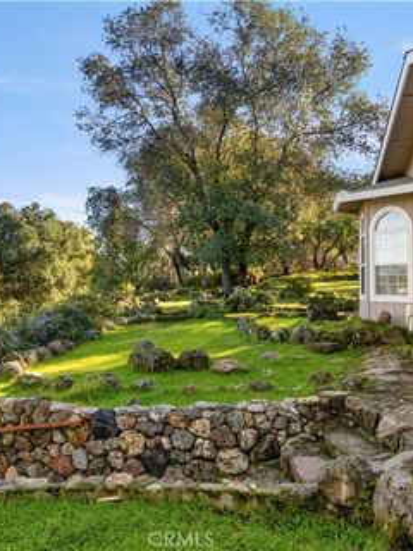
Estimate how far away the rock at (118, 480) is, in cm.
388.4
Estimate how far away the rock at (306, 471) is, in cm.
449.2
